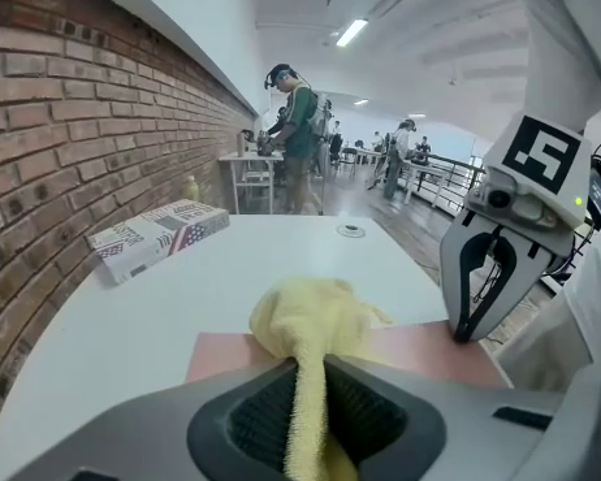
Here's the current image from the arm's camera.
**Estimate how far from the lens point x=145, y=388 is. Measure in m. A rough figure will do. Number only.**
0.12

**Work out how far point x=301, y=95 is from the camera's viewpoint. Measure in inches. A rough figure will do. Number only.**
61

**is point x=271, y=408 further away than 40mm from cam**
Yes.

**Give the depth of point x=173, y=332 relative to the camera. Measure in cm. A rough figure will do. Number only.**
18

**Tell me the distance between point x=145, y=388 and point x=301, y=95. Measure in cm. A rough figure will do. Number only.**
202

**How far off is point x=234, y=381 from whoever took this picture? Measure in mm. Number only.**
71

